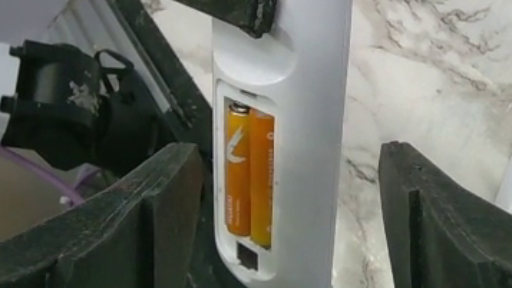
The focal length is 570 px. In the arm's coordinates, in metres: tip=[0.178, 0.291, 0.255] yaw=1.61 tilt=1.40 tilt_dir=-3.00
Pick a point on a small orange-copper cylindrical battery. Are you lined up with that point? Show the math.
Small orange-copper cylindrical battery: pixel (237, 115)
Where the gripper would land, going straight down: (304, 164)
Error right in the picture ≈ -0.017 m
Error up in the picture ≈ 0.016 m
Picture right, in the arm's axes = (cos(yaw), sin(yaw)) = (cos(1.61), sin(1.61)) = (-0.039, 0.999)
Picture up, in the arm's axes = (-sin(yaw), cos(yaw)) = (-0.999, -0.039)
Move = error right * picture right + error up * picture up = -0.017 * (-0.039, 0.999) + 0.016 * (-0.999, -0.039) = (-0.015, -0.018) m
Goal = tip + move = (0.178, 0.291) + (-0.015, -0.018) = (0.163, 0.273) m
Distance to move = sqrt((-0.015)^2 + (-0.018)^2) = 0.023 m
Lined up (within 0.02 m)? 0.023 >= 0.02, so no
